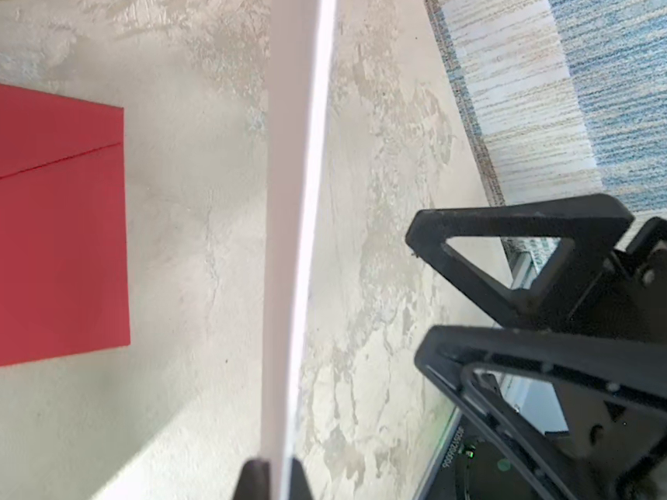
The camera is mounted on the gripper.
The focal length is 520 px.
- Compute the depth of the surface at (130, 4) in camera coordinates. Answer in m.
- ~0.256m
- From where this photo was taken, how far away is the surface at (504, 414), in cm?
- ~17.0cm
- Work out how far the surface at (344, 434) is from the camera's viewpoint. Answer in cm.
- ~36.6cm
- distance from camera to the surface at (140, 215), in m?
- ~0.252m
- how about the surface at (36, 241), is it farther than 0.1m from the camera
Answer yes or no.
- Yes
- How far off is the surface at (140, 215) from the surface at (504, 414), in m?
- ~0.180m
